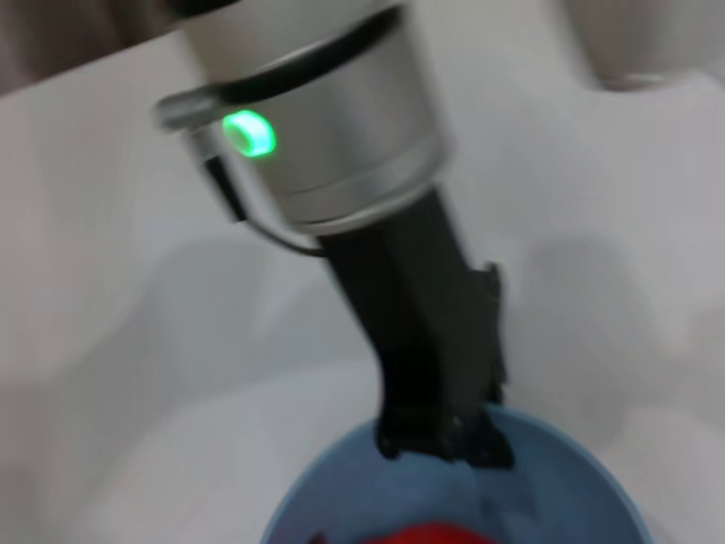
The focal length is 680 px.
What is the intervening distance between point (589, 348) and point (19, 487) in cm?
33.5

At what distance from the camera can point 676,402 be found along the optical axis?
36.6cm

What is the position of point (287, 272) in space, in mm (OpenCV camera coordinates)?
(-55, -1, 450)

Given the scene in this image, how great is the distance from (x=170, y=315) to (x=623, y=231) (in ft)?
0.959

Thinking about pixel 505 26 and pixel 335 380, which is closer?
pixel 335 380

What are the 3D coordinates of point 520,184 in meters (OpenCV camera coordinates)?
(0.101, -0.060, 0.464)

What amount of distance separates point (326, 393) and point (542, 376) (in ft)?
0.401

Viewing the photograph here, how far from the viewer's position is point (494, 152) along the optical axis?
1.583 ft

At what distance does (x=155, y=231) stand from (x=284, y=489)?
0.702 feet

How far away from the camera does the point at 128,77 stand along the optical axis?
0.589 meters

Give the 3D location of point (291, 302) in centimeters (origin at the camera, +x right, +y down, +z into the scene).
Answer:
(-5.0, 1.8, 43.7)

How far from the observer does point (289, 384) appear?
40.4 cm

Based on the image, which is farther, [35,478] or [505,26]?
[505,26]

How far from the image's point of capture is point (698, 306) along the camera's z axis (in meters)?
0.396

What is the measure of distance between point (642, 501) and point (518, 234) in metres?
0.174

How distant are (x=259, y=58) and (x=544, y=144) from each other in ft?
1.050

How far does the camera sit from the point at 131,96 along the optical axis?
22.60 inches

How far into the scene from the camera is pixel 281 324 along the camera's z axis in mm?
428

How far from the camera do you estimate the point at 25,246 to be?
1.633 feet

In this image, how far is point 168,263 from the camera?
1.539 feet
